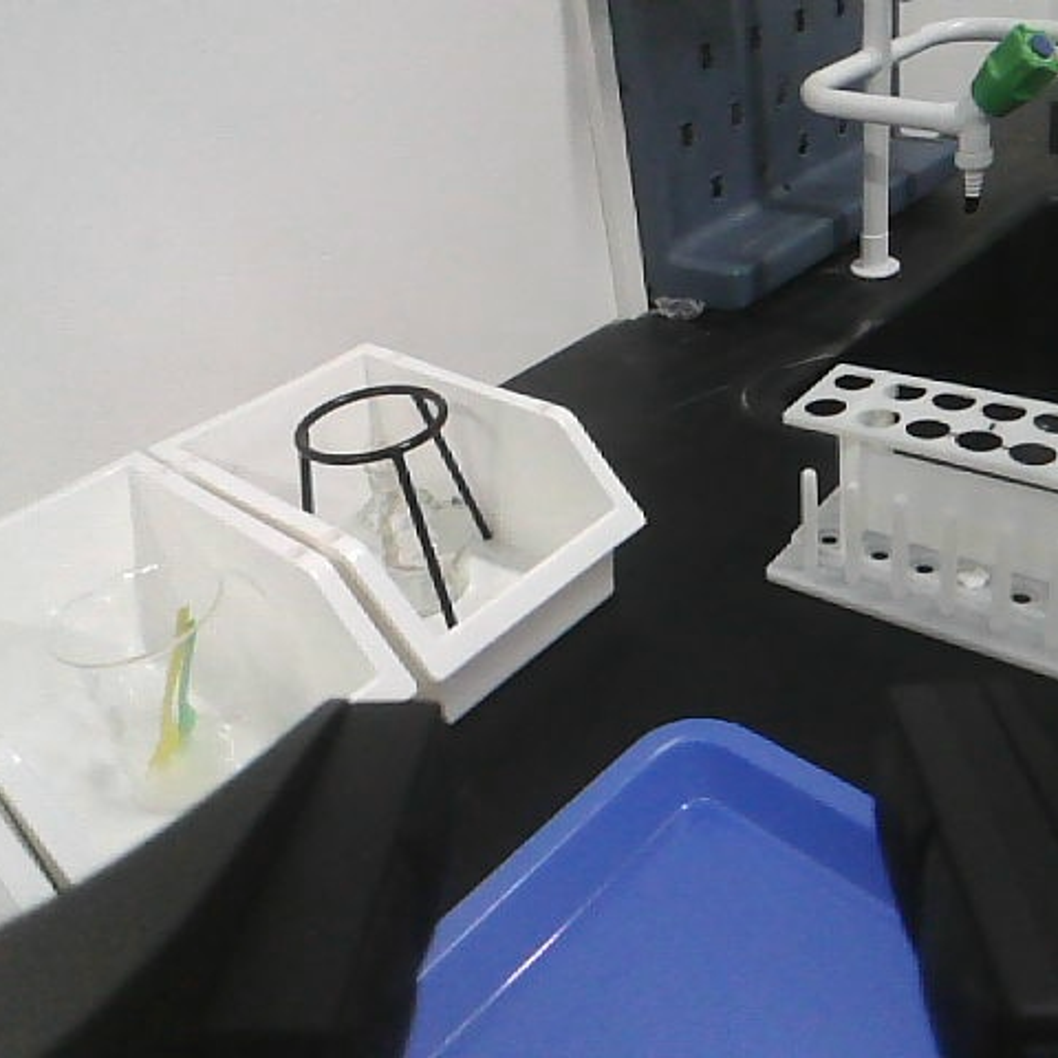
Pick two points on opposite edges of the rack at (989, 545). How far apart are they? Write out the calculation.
Actual size ≈ 13.5 cm
Endpoints: (966, 644), (1023, 400)
Apparent size = √((1023 − 966)² + (644 − 400)²) = 251 px
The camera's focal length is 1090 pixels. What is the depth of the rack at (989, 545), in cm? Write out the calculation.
Depth = focal length × actual size / apparent size = 1090 × 13.5 / 251 = 58.6 cm
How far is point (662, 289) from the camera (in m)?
0.97
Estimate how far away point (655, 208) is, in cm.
93.8
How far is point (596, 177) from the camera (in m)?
0.92
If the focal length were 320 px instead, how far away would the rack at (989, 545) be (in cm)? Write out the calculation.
Depth = focal length × actual size / apparent size = 320 × 13.5 / 251 = 17.2 cm
